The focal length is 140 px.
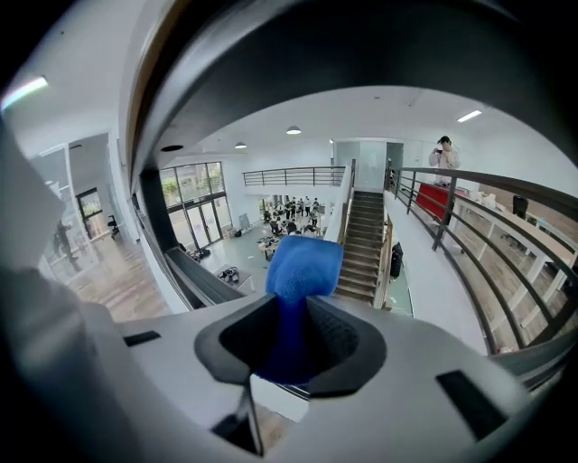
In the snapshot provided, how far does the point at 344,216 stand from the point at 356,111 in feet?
13.790

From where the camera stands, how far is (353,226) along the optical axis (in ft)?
14.704

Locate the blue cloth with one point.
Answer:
[302, 267]

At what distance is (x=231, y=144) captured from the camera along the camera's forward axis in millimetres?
6193

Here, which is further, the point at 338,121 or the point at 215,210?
the point at 215,210

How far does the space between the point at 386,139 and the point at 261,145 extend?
640.1 centimetres

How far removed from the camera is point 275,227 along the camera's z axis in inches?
281.51

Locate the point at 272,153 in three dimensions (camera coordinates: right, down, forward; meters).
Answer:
(-0.984, -3.982, 6.894)

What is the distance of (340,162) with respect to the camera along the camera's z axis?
667.7 cm

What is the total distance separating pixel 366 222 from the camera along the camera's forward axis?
172.76 inches

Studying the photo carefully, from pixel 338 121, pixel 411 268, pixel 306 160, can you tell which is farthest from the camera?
pixel 306 160

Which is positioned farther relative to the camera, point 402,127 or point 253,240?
point 253,240

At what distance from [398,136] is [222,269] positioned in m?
7.914

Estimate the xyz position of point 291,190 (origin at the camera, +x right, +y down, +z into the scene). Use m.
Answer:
(0.048, -1.848, 6.879)

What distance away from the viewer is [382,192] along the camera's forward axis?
16.127ft

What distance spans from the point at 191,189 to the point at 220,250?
3484 millimetres

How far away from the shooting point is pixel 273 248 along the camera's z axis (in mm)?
5219

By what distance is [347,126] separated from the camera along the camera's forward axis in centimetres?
447.5
